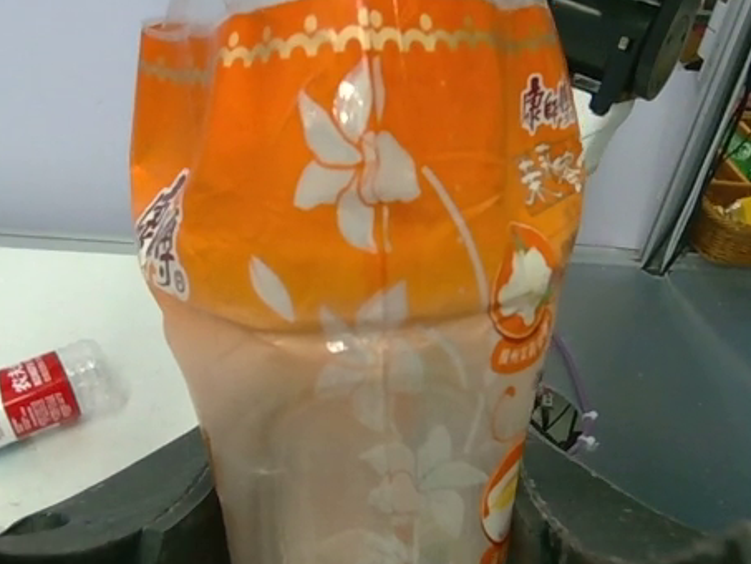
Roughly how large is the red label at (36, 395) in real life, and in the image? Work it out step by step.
True size ≈ 5.8 cm
Opposite edges: (25, 363), (48, 427)
Size in the image = √((48 - 25)² + (427 - 363)²) = 68 px
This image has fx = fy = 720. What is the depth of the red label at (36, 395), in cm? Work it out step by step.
Depth = focal length · true size / size in the image = 720 · 5.8 / 68 = 61.4 cm
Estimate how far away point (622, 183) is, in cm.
85.9
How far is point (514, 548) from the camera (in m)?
0.085
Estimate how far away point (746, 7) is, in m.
0.703
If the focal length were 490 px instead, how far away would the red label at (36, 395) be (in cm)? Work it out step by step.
Depth = focal length · true size / size in the image = 490 · 5.8 / 68 = 41.8 cm
